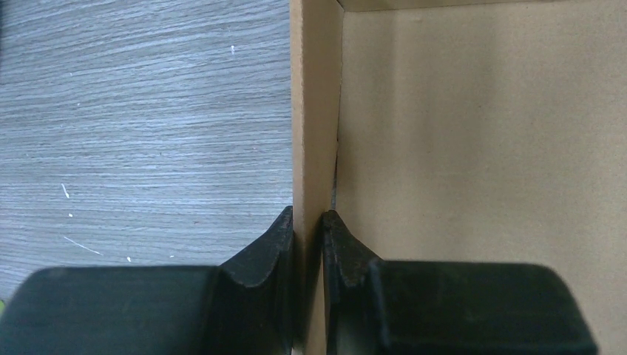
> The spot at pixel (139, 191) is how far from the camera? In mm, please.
Around 203 millimetres
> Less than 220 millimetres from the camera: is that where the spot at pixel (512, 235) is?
Yes
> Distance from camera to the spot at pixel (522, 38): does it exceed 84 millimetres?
Yes
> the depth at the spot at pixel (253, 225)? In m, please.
Around 0.183 metres
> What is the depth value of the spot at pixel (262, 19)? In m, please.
Around 0.160 metres
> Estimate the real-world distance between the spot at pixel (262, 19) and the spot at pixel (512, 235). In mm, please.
Around 158 millimetres
